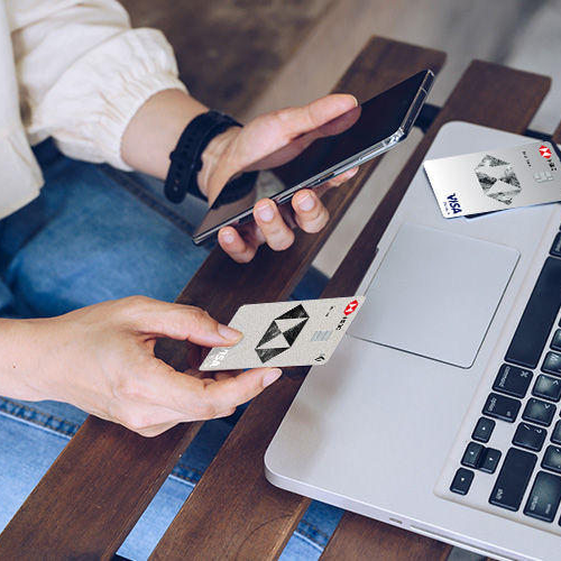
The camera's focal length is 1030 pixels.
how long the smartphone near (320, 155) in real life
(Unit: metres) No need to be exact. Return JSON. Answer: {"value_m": 0.16}
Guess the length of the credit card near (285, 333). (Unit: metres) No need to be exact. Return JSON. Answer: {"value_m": 0.09}
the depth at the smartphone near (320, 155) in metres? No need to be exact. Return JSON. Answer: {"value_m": 0.59}
